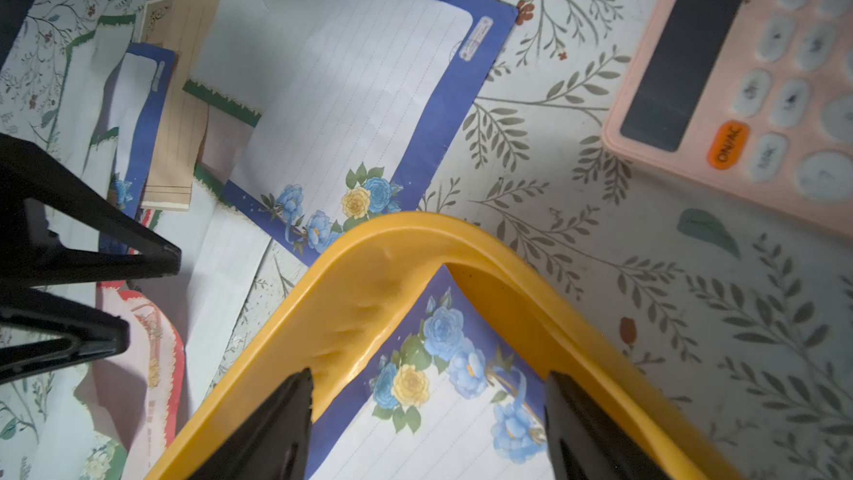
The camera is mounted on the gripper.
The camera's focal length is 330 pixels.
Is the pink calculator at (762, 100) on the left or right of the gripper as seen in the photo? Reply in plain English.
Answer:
Easy: right.
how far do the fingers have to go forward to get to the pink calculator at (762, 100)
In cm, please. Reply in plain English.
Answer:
That'd be 5.6cm.
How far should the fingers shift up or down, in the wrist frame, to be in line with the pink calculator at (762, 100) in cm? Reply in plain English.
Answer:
Jog 6.8cm up.
